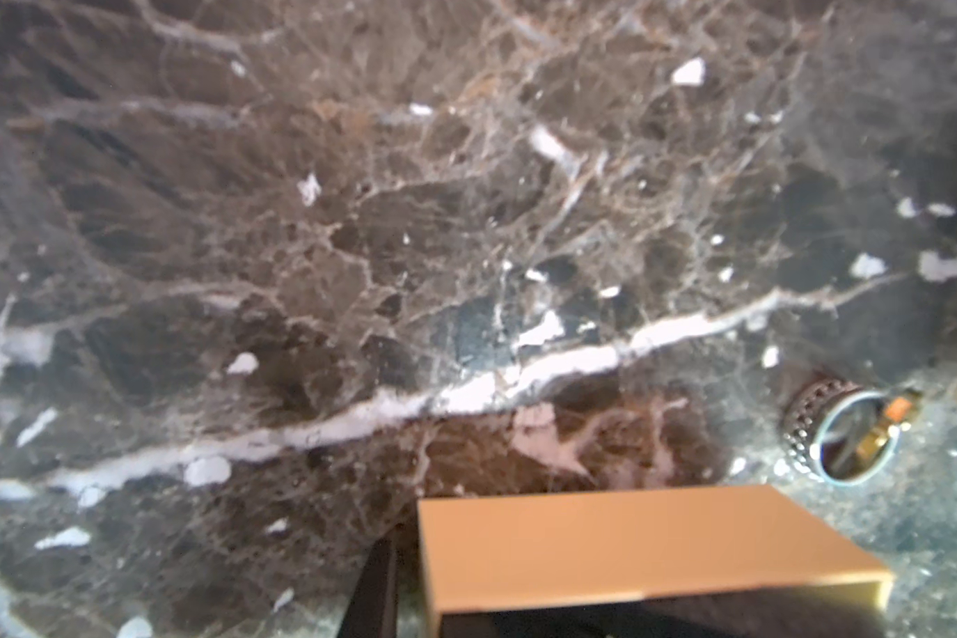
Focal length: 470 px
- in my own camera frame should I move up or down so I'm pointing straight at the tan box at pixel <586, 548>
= up
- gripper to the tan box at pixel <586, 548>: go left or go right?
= right
